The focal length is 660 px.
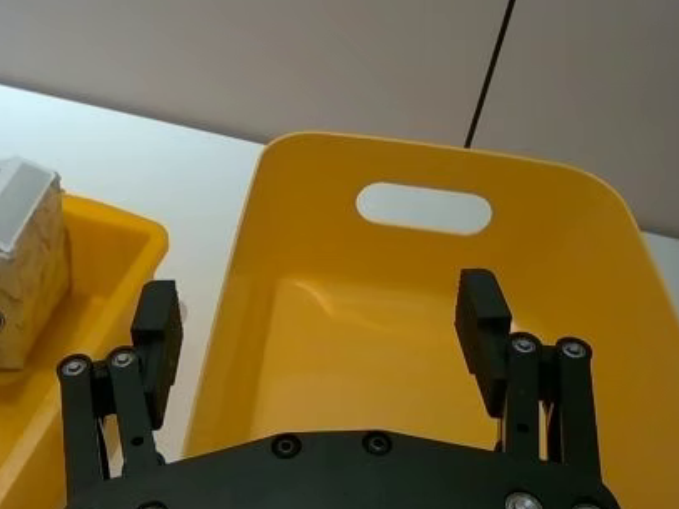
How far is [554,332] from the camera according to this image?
0.42 meters

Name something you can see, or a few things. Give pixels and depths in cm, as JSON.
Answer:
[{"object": "deep yellow handled basket", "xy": [541, 239], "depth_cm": 41.2}]

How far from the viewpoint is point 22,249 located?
1.001ft

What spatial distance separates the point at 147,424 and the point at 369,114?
1.329 ft

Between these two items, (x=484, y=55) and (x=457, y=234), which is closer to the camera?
(x=457, y=234)

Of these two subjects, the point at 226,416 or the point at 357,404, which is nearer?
the point at 226,416

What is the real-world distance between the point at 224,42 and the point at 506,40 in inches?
8.26

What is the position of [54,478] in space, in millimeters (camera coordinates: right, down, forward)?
(-133, 104, 305)

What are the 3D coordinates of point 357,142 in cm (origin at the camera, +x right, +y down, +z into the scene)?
(1.0, -6.4, 37.2)

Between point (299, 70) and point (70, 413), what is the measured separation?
0.40m

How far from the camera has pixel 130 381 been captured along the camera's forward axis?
0.484 ft

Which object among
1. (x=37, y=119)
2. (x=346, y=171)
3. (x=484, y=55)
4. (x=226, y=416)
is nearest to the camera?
(x=226, y=416)

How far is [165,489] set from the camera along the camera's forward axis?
0.12 m

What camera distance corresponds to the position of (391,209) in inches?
19.60

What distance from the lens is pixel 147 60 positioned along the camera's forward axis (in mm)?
519

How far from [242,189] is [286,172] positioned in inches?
5.31

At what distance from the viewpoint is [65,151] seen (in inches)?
19.77

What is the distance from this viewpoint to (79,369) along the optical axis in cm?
14.8
